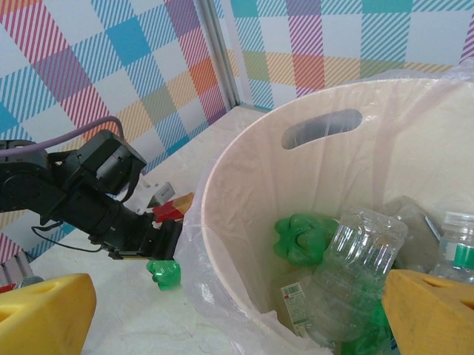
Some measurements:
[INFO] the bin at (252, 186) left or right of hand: right
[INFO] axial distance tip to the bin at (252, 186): 20 centimetres
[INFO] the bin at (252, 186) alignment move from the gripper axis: right by 2 centimetres, then down by 7 centimetres
